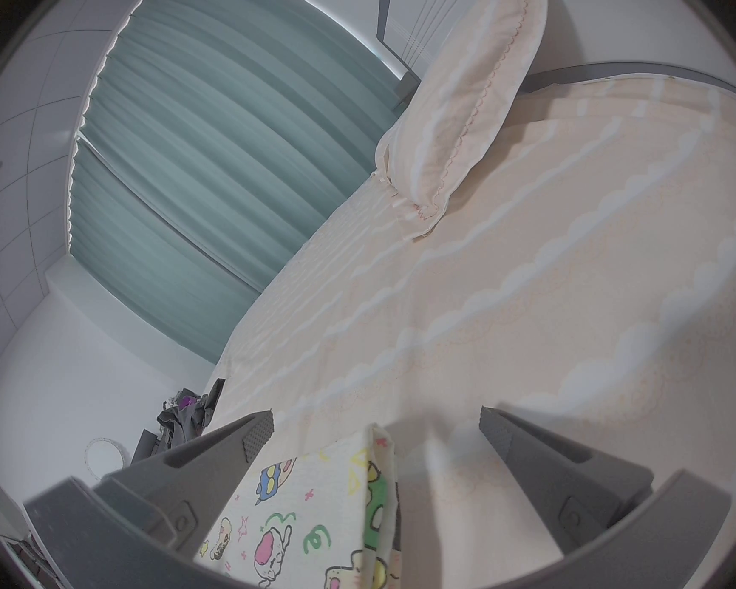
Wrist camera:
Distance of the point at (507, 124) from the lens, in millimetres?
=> 241 millimetres.
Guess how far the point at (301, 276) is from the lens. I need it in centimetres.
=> 63.1 centimetres.
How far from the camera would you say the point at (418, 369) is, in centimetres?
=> 13.5 centimetres.
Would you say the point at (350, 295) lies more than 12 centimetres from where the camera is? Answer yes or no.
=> Yes.
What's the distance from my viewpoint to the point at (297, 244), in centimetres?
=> 151.3 centimetres.
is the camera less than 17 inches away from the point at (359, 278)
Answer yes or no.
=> Yes.
